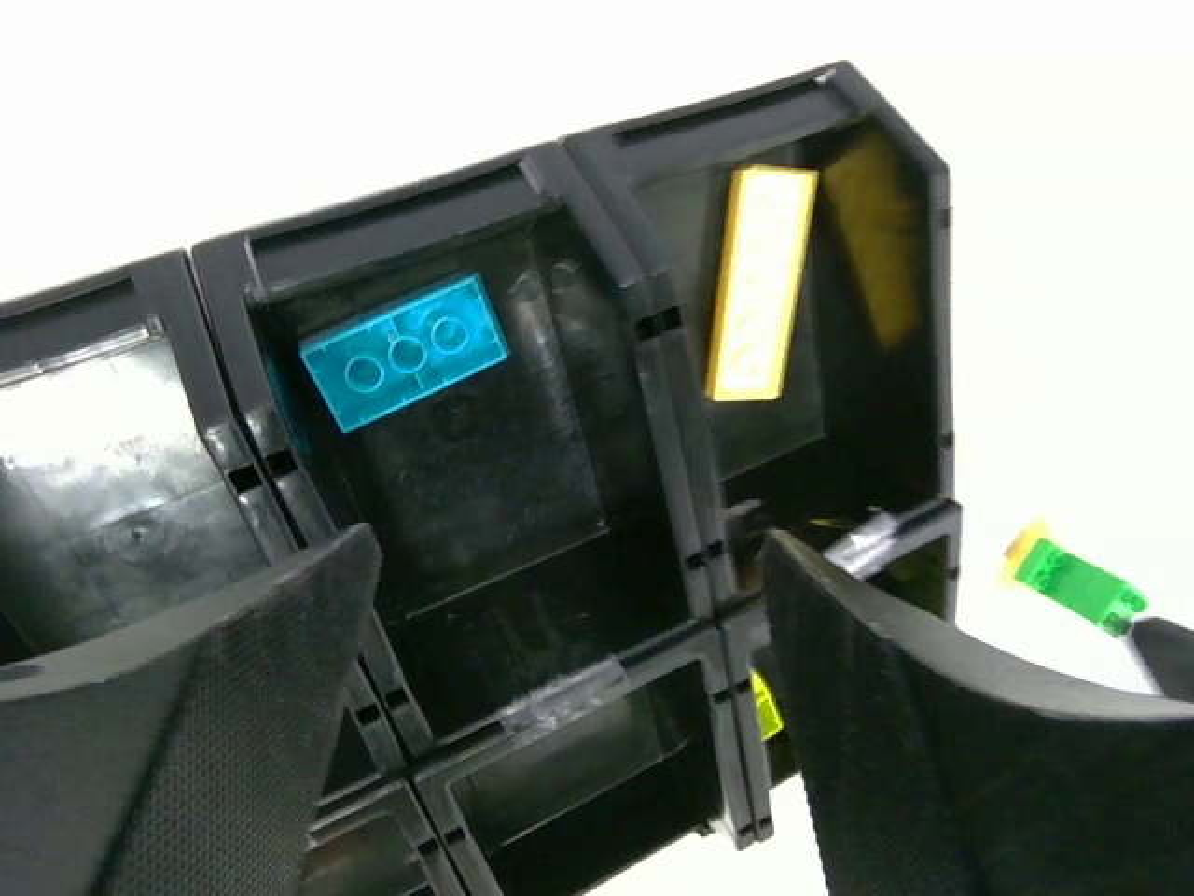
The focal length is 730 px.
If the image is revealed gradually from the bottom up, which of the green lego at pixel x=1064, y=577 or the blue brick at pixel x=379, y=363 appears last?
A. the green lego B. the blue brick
B. the blue brick
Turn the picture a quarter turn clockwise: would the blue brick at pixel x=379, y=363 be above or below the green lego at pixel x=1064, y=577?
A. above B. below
A. above
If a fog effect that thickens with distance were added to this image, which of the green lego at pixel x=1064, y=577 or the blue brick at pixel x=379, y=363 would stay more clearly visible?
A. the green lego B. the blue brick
B. the blue brick
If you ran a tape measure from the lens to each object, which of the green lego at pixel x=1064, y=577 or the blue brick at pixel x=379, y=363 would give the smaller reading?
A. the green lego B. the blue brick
B. the blue brick
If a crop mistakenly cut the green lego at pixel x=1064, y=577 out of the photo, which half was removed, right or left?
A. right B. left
A. right
